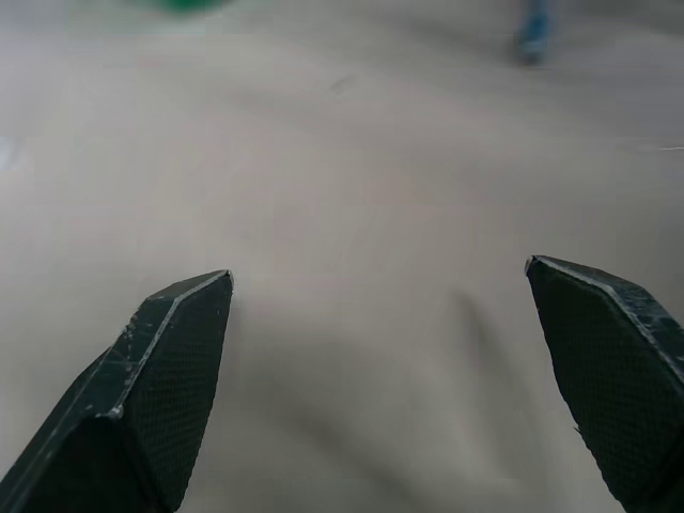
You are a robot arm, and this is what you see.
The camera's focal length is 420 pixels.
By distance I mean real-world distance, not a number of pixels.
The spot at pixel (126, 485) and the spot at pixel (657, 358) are 7.8 centimetres apart.
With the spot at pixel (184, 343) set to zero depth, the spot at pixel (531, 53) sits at 11.6 centimetres.
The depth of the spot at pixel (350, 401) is 10.3 centimetres.
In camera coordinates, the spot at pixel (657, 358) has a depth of 5.9 centimetres.
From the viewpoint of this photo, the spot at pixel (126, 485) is 6.0 centimetres away.
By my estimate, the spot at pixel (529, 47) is 19.0 centimetres from the camera.
